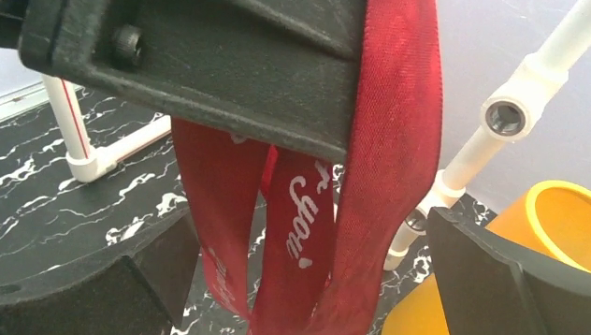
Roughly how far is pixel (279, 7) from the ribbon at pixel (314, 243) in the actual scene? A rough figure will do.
0.06 m
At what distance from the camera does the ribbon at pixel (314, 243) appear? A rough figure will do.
0.10 m
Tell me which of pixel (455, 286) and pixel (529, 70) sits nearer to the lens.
Pixel (455, 286)
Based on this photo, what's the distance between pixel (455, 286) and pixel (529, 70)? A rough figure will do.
0.23 m
